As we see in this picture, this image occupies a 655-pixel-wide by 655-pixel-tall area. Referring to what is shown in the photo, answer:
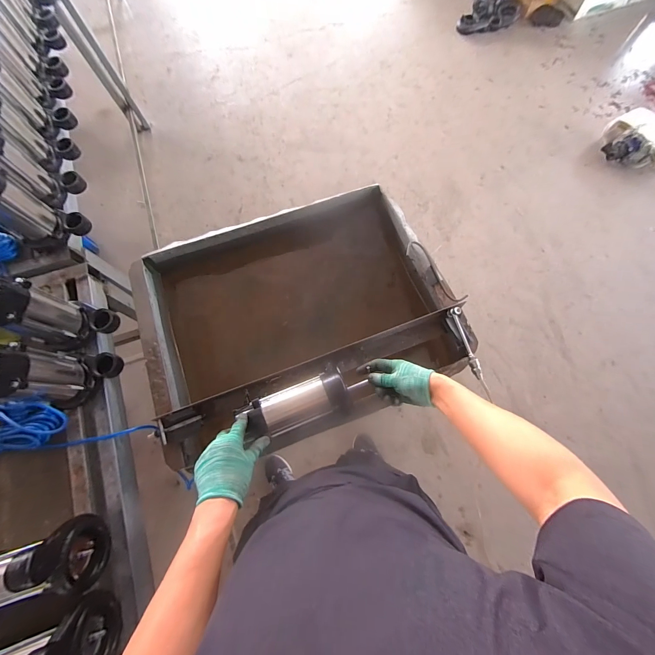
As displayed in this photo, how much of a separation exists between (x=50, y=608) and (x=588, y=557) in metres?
1.022

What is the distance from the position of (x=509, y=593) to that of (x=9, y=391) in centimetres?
76.5

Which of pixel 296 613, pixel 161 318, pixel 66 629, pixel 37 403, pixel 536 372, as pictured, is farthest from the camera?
pixel 536 372

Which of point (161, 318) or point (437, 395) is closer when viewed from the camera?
point (437, 395)

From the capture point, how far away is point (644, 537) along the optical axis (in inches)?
10.77

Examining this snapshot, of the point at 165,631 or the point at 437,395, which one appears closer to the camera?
the point at 165,631

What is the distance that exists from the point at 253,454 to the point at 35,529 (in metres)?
0.553

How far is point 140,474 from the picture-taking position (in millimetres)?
1454

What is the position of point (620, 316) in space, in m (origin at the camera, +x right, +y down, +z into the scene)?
(1.594, -0.062, 1.629)

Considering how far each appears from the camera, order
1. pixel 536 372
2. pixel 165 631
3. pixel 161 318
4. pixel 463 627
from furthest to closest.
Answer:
pixel 536 372 → pixel 161 318 → pixel 165 631 → pixel 463 627

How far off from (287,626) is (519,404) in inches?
63.57

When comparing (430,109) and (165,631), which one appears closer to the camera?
(165,631)

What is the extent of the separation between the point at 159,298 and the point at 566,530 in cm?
92.0

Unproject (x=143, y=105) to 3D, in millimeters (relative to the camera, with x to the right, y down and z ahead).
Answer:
(-1300, -1565, 2110)

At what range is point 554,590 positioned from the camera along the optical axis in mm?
219

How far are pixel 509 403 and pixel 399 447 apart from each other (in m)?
0.591

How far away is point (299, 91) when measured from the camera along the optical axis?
213.4 centimetres

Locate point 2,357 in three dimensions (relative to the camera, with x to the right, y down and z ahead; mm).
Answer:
(-557, 52, 512)

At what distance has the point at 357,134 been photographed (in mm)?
1987

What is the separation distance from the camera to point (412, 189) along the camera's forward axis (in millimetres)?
1848

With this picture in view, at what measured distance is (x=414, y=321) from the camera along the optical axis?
724 millimetres

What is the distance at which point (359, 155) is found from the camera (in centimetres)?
193.8

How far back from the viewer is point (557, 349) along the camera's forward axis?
1.524 metres
